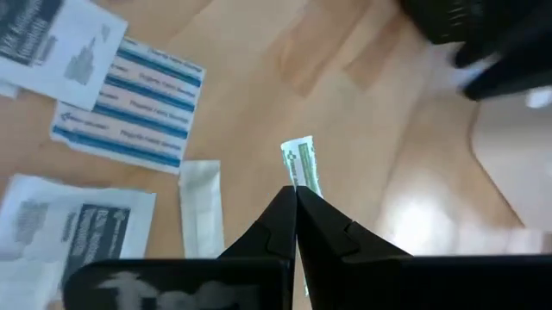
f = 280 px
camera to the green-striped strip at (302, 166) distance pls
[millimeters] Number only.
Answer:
110
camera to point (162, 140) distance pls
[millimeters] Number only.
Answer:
146
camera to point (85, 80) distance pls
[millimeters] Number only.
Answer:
131
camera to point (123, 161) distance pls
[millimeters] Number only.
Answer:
136
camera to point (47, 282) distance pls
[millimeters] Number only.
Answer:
115
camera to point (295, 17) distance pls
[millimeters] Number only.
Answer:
204
